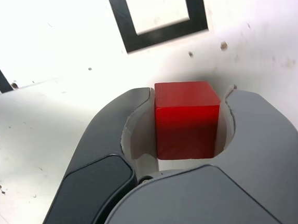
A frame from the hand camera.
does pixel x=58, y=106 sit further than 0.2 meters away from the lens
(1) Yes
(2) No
(1)
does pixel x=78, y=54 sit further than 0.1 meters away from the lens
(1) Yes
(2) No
(1)
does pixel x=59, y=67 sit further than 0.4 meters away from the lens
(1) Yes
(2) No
(2)
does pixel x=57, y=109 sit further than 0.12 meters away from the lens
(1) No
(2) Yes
(2)
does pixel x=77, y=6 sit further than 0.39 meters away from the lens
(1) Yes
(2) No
(2)
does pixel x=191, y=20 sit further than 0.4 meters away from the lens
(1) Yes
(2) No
(2)
